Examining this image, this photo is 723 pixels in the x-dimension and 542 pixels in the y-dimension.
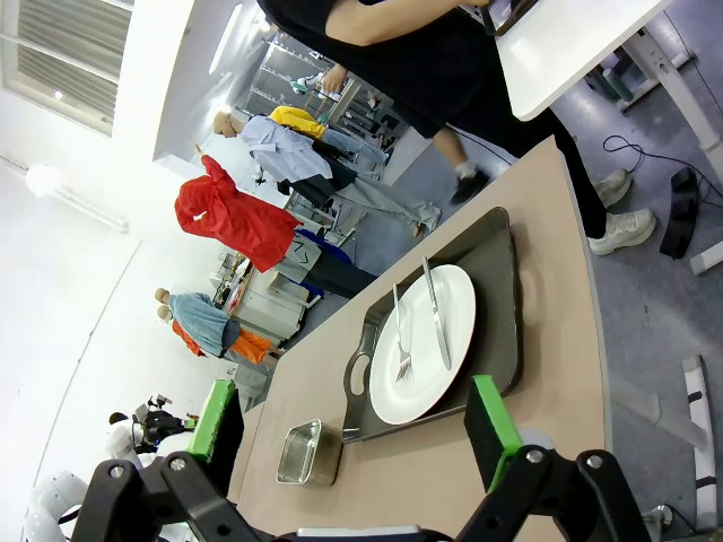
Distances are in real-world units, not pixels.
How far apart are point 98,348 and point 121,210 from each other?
6.111ft

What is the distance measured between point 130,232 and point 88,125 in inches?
64.76

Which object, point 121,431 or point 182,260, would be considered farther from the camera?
point 182,260

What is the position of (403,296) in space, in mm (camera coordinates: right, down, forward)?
(73, 34, 717)

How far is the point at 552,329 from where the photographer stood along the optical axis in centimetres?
41.7

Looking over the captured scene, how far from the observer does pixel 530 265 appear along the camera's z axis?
1.622ft

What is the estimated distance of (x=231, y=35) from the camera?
3643mm

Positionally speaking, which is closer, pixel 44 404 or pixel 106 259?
pixel 44 404

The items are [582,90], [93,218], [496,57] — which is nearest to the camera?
[496,57]

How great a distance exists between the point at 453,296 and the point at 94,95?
5.019 m

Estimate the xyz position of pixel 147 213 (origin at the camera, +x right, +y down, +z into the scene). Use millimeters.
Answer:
(-2763, -814, 4737)

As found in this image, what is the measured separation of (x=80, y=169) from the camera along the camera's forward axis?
422.5 cm

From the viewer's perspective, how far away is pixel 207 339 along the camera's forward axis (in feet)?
12.602

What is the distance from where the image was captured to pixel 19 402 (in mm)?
3157

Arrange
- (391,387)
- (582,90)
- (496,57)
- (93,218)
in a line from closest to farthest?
(391,387) < (496,57) < (582,90) < (93,218)

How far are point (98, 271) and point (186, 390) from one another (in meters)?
1.841

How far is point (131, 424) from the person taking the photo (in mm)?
1018

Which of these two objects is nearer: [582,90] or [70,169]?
[582,90]

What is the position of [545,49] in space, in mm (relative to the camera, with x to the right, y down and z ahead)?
(391, -489, 721)

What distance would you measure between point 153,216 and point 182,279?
0.921 m

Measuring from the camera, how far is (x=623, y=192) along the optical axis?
4.537 ft

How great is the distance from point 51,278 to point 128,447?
167.87 inches

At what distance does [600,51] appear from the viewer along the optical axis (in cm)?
54.6
